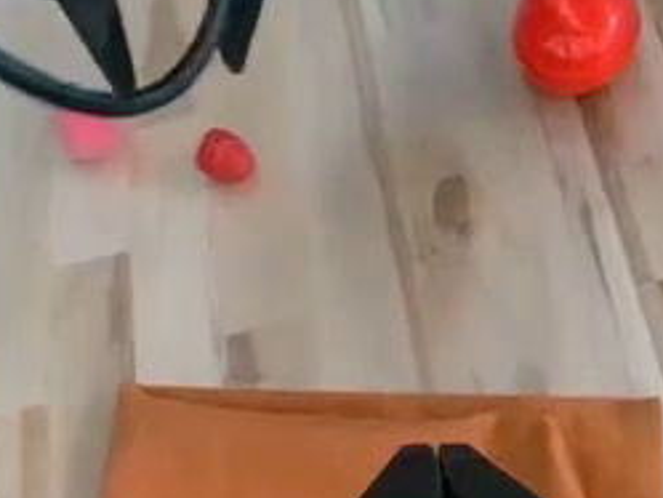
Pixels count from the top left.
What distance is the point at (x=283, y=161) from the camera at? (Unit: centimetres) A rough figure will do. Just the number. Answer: 43
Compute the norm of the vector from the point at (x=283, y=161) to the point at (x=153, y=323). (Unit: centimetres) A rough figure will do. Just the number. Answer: 10
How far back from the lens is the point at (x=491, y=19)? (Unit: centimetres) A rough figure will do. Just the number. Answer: 43
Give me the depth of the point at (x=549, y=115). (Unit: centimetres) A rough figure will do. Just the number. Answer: 40
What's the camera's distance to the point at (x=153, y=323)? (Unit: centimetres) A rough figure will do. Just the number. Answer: 40
